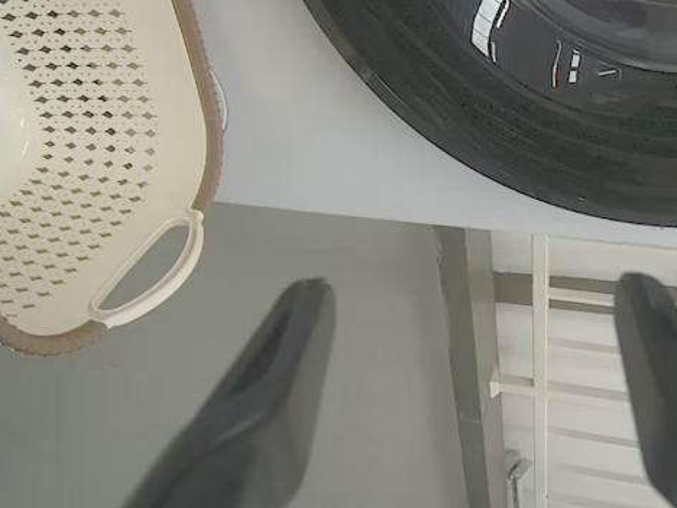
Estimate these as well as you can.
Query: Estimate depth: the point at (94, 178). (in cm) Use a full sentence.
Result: The range from the camera to the point at (94, 178) is 56.0 cm.
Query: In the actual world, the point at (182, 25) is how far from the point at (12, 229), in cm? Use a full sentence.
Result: The point at (182, 25) and the point at (12, 229) sit about 18.2 cm from each other.
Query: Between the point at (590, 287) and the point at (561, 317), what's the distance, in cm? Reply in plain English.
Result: Straight-line distance, the point at (590, 287) to the point at (561, 317): 11.9 cm.
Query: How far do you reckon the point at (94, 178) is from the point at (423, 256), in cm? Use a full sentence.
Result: Between the point at (94, 178) and the point at (423, 256), the distance is 109.2 cm.
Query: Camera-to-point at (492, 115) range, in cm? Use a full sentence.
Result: The distance from the camera to the point at (492, 115) is 44.5 cm.
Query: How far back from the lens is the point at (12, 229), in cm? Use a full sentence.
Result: In this image, the depth of the point at (12, 229) is roughly 52.5 cm.
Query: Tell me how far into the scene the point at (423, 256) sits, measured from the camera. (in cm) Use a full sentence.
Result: The point at (423, 256) appears at a camera distance of 158.5 cm.
